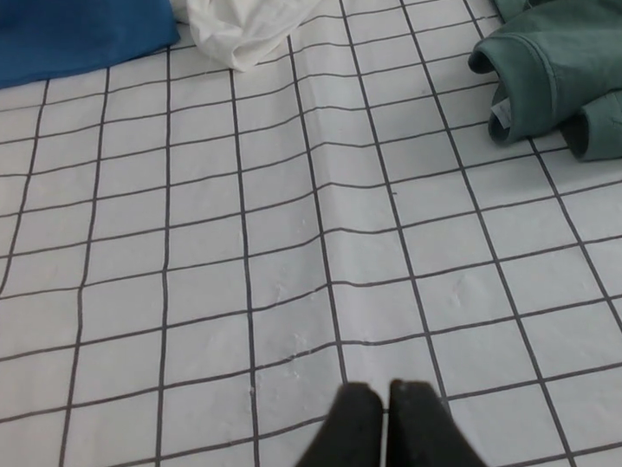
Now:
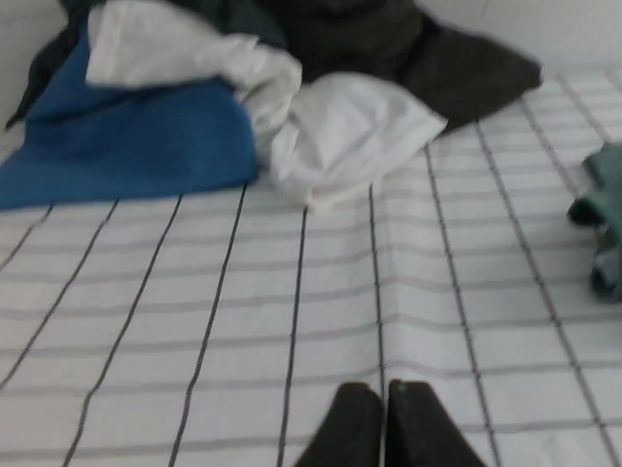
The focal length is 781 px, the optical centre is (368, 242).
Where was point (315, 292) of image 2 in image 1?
[254, 162]
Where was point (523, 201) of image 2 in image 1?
[430, 40]
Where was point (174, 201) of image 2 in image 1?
[103, 74]
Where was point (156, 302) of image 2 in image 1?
[113, 191]
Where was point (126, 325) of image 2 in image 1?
[93, 215]
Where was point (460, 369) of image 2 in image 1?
[387, 228]
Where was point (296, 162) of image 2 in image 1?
[214, 19]
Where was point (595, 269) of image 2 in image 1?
[493, 115]
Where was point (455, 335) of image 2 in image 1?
[379, 193]
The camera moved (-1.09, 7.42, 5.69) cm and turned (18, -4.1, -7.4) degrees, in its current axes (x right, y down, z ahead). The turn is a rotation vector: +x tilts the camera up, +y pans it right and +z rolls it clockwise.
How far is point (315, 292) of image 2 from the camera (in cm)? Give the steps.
In image 1: (254, 162)
Lens distortion: small
Without the rotation = (254, 162) rotated by (-18, 4.1, 7.4) degrees = (305, 399)
Shift in y = 399 − 292 = 107 px
Pixels from centre = 399 − 242 = 157 px
Depth = (focal length × move down − pixels from centre × move ahead) / shift = (781 × 7.42 − 157 × 5.69) / 107 = (5795.02 − 893.33) / 107 = 4901.69 / 107 = 45.8 cm
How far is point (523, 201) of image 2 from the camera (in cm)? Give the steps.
In image 1: (430, 40)
Lens distortion: small
Without the rotation = (430, 40) rotated by (-18, 4.1, 7.4) degrees = (494, 302)
Shift in y = 302 − 201 = 101 px
Pixels from centre = 302 − 242 = 60 px
Depth = (focal length × move down − pixels from centre × move ahead) / shift = (781 × 7.42 − 60 × 5.69) / 101 = (5795.02 − 341.4) / 101 = 5453.62 / 101 = 54.0 cm
